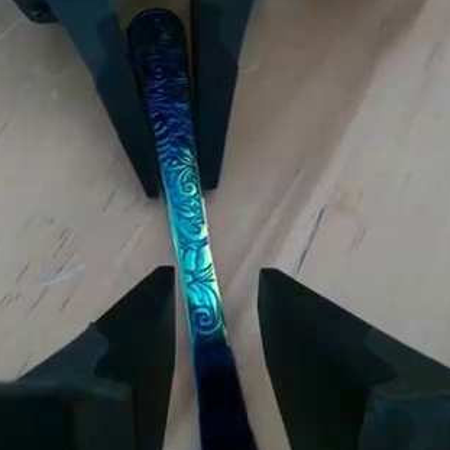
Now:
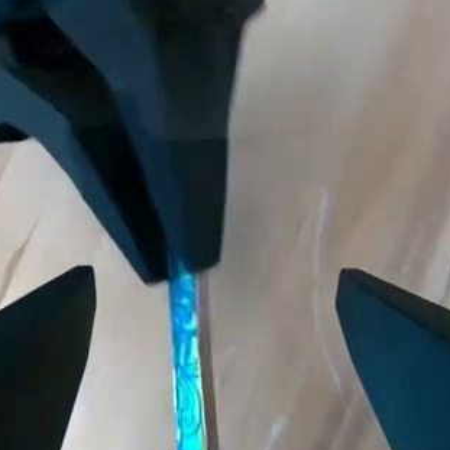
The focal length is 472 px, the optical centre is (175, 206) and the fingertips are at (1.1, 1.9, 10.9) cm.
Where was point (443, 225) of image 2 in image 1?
[319, 177]
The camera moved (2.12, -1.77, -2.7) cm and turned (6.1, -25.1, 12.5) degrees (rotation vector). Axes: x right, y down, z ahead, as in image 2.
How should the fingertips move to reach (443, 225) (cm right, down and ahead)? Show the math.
Same point in image 1: (319, 177)
Lens distortion: small
Corrected for the turn = (319, 177) rotated by (-6.1, 25.1, -12.5) degrees = (589, 161)
Shift in x = 589 - 443 = 146 px
Pixels from centre = 589 - 175 = 414 px
Depth = (focal length * move right - pixels from centre * move ahead) / shift = (472 * 2.12 - 414 * (-2.7)) / 146 = (1000.64 - (-1117.8)) / 146 = 2118.44 / 146 = 14.5 cm
Right of the camera = (x - centre x) * depth / focal length = (443 - 175) * 14.5 / 472 = 8.2 cm
Down from the camera = (y - centre y) * depth / focal length = (225 - 206) * 14.5 / 472 = 0.6 cm
Offset = (right, down, depth) - fingertips = (8.2, 0.6, 14.5) - (1.1, 1.9, 10.9) = (7.1, -1.3, 3.6) cm
Between the fingers? no
